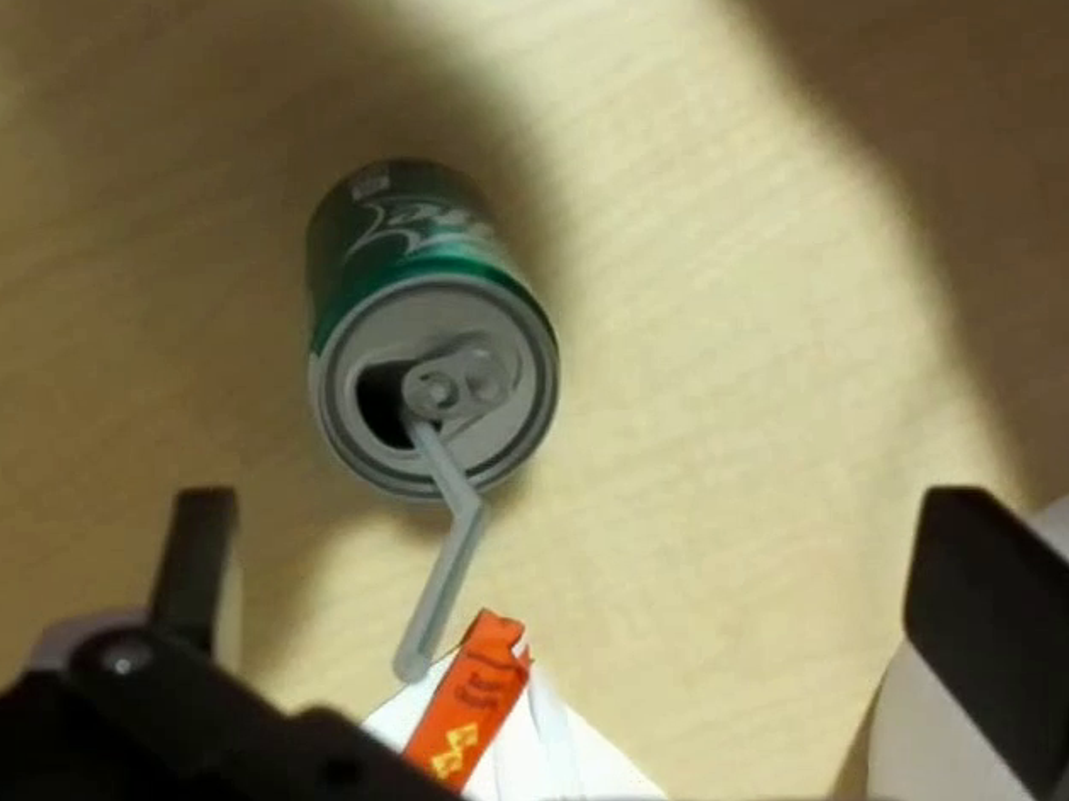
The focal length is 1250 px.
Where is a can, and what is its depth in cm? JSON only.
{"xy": [435, 347], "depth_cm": 26.9}
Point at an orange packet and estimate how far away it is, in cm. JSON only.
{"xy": [488, 674], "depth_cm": 42.0}
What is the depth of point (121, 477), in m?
0.39
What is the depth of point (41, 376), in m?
0.38
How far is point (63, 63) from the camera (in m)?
0.34
